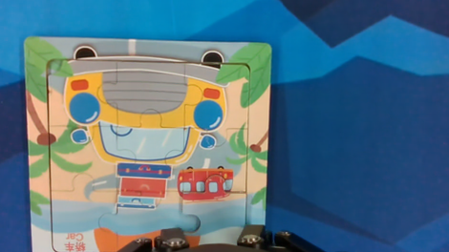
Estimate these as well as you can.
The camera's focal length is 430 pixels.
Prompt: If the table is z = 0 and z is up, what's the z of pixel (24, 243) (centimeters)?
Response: 0.0 cm

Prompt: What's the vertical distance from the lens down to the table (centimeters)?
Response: 27.0 cm

